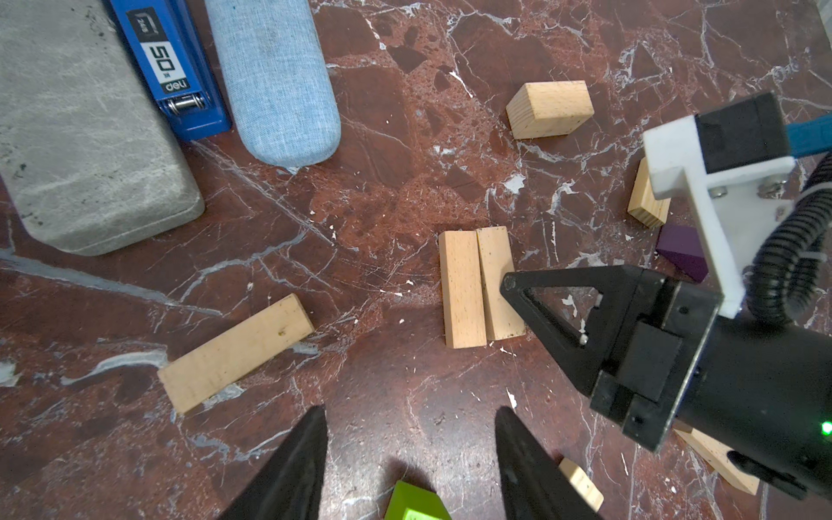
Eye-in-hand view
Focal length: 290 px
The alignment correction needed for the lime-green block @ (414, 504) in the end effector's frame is one millimetre right and one hundred one millimetres down.
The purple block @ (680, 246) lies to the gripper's right.
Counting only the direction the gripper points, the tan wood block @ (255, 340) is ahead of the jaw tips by sixty-nine millimetres.
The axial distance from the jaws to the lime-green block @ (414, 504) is twenty-eight millimetres.
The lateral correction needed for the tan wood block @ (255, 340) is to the left.
